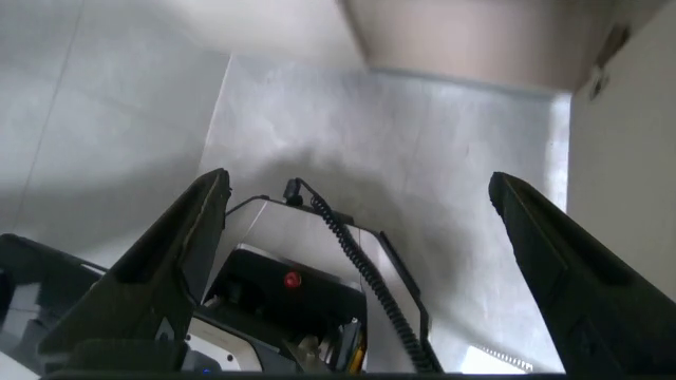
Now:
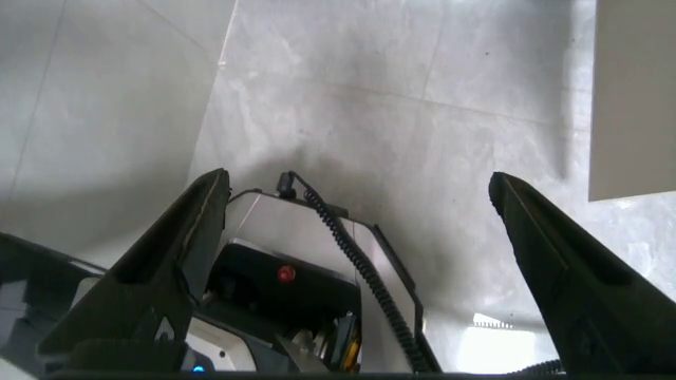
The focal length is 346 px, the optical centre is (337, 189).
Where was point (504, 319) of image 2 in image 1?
out of view
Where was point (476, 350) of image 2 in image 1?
out of view
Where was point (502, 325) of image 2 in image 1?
out of view
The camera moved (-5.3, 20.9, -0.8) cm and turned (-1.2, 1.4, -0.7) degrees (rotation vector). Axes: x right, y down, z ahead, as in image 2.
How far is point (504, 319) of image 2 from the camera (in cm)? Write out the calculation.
Match in image 1: out of view, so can't triangulate
Depth by eye ≈ 69.9 cm
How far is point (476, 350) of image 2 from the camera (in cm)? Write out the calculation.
Match in image 1: out of view, so can't triangulate
Depth by eye ≈ 70.7 cm
